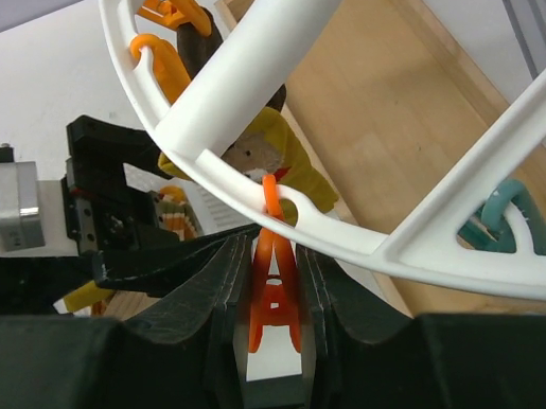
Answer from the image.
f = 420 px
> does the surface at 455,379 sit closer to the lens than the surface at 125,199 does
yes
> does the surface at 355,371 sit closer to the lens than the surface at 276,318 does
yes
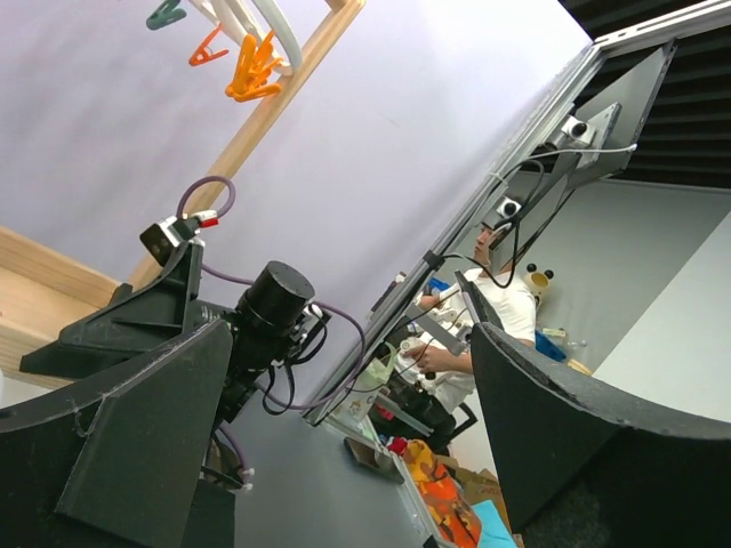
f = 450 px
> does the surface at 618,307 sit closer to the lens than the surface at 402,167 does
no
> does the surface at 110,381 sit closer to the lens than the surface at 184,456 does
yes
